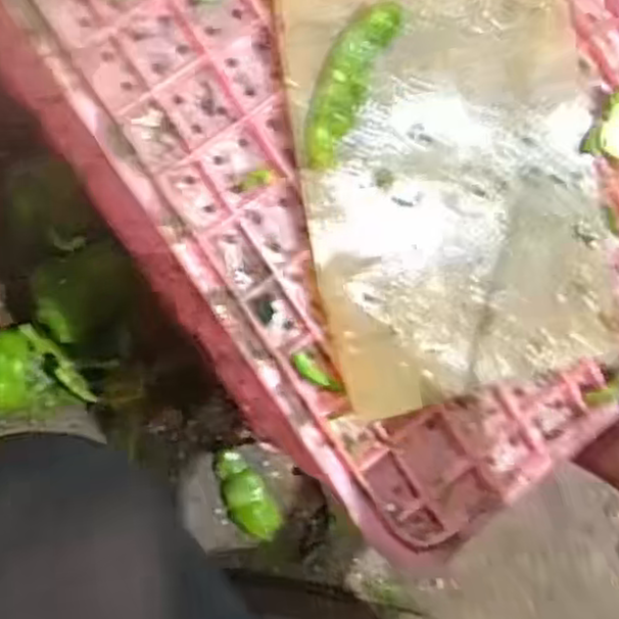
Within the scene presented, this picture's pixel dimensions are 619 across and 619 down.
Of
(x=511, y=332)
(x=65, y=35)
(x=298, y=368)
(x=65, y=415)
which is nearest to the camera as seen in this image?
(x=65, y=35)

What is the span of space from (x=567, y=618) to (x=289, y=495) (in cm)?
33.2

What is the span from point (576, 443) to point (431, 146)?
21.6 centimetres

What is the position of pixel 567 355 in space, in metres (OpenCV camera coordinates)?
(0.157, 0.027, 0.507)

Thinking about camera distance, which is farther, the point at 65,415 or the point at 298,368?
the point at 65,415

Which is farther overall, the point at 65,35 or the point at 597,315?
the point at 597,315

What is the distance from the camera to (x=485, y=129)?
1.525 feet

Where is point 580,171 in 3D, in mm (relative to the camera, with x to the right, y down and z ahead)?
(166, -90, 493)

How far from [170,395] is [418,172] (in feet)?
1.173

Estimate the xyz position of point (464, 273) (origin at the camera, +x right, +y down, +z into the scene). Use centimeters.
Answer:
(9.0, -2.5, 47.2)

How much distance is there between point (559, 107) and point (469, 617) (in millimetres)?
591

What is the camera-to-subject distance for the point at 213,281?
42.0 cm

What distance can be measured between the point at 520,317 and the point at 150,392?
35.2 centimetres

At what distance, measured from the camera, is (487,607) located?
2.817 feet

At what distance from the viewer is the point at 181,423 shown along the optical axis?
0.703 m

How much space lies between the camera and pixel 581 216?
0.499 meters

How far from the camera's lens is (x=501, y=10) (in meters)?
0.458

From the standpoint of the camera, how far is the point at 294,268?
439 mm

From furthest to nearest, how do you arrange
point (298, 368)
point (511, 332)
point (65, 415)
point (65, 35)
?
point (65, 415) > point (511, 332) > point (298, 368) > point (65, 35)

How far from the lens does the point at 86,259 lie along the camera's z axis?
637 mm

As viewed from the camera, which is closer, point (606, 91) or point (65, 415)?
point (606, 91)

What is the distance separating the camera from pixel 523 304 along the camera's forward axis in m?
0.491

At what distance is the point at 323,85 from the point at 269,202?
76mm
